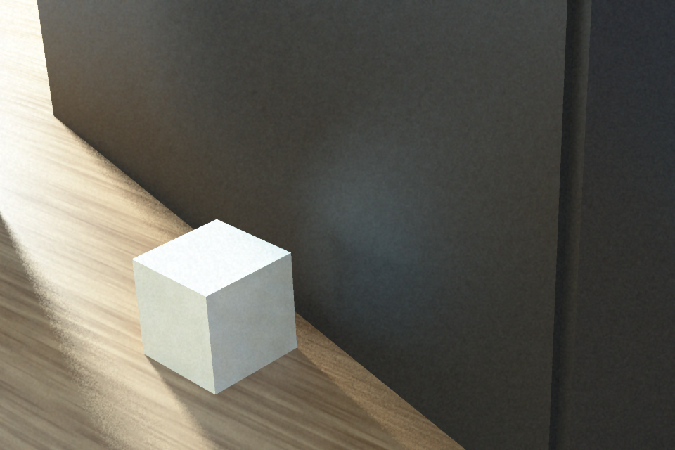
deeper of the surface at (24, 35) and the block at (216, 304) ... the surface at (24, 35)
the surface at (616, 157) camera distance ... 17.5 inches
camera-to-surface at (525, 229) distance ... 18.4 inches
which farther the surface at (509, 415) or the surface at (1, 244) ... the surface at (1, 244)
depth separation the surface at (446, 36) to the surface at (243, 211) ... 7.4 inches
